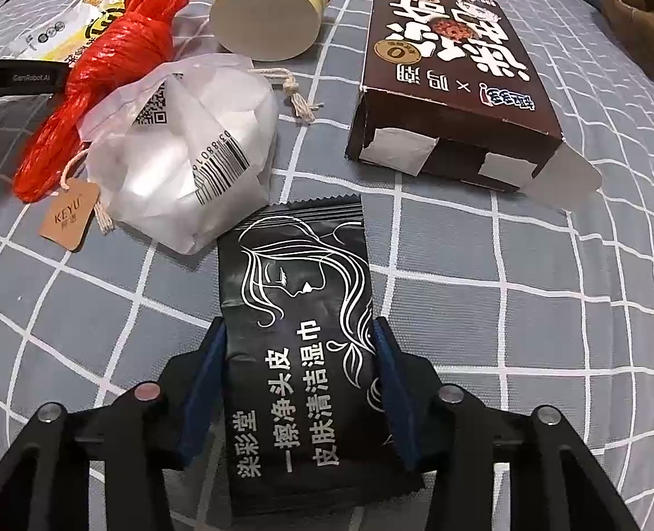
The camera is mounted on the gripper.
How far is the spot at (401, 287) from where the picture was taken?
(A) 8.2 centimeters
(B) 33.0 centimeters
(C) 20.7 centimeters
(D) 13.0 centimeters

D

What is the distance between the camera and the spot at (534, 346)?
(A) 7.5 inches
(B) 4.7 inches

B

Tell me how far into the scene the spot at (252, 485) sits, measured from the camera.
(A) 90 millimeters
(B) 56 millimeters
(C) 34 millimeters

A

